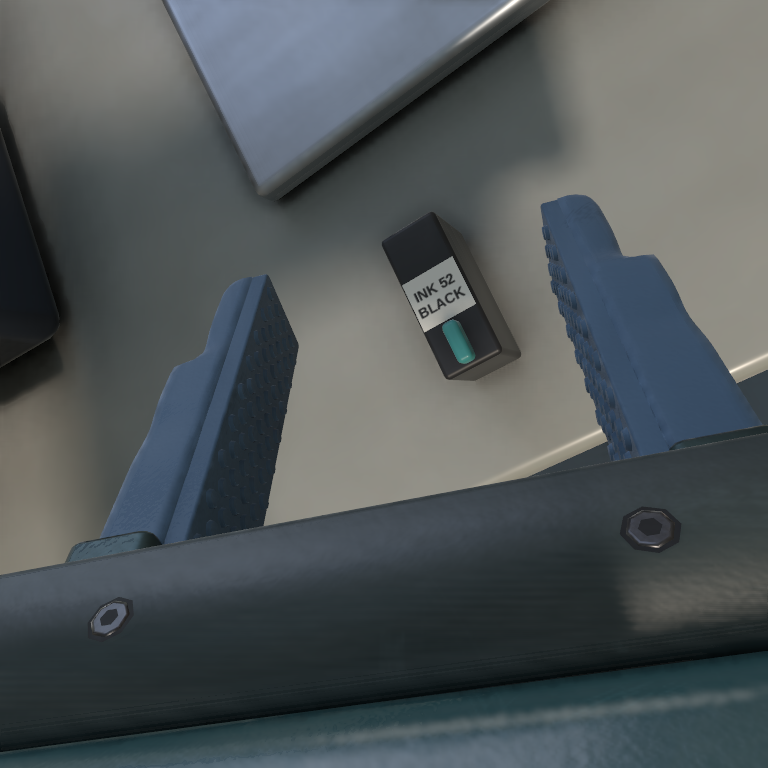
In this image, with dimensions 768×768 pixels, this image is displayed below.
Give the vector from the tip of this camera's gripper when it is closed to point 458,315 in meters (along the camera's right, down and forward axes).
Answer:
(0.021, -0.002, 0.104)

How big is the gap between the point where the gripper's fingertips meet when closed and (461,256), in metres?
0.121

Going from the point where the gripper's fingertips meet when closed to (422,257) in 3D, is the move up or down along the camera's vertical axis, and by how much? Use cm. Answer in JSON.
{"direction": "up", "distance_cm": 2.5}

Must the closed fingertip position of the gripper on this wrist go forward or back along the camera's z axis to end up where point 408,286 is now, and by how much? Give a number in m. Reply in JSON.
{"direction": "forward", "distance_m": 0.111}

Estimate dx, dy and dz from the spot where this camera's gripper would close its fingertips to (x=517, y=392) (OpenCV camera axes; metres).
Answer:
(0.049, 0.026, 0.136)

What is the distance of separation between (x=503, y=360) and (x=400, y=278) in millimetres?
51

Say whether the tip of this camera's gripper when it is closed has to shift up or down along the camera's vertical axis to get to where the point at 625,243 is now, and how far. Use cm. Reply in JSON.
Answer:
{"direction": "up", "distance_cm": 3.2}

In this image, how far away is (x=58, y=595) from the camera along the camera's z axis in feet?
0.235

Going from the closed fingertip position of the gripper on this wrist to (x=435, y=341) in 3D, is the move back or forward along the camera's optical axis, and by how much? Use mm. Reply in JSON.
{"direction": "forward", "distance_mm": 107}

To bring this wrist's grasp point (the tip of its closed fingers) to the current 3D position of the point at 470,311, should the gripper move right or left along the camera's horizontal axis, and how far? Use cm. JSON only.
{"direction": "right", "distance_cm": 2.6}

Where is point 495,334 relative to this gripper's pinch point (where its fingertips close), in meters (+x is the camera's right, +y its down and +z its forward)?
(0.034, 0.005, 0.101)

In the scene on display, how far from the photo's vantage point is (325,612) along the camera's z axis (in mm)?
61

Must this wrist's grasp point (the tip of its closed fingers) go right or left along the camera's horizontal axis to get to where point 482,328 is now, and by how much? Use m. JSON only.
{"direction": "right", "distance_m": 0.030}

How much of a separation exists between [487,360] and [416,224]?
0.058 m

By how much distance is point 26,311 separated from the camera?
347 millimetres

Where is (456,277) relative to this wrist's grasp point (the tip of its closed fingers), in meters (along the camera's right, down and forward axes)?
(0.021, -0.016, 0.104)

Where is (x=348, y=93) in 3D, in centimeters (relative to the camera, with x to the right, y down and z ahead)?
(-1.5, -12.3, 29.6)

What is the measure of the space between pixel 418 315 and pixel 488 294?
0.037 meters

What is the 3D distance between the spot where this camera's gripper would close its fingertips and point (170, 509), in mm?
76

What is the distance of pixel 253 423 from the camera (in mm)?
124
